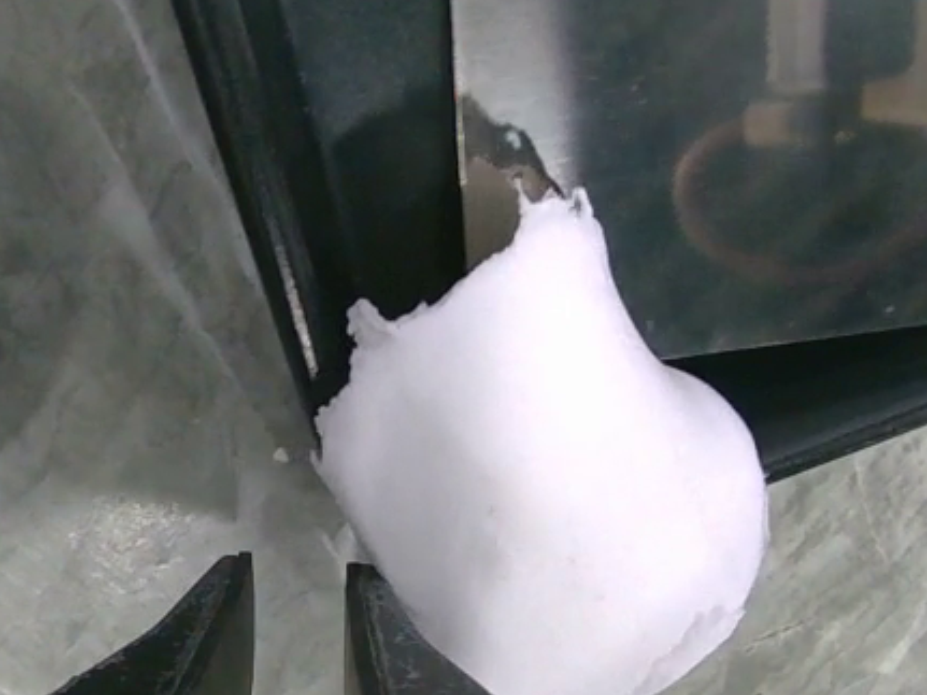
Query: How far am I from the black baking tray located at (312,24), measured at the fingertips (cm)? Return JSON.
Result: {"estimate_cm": 8.2}
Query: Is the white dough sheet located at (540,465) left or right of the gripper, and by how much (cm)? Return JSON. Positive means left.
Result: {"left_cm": -3.4}
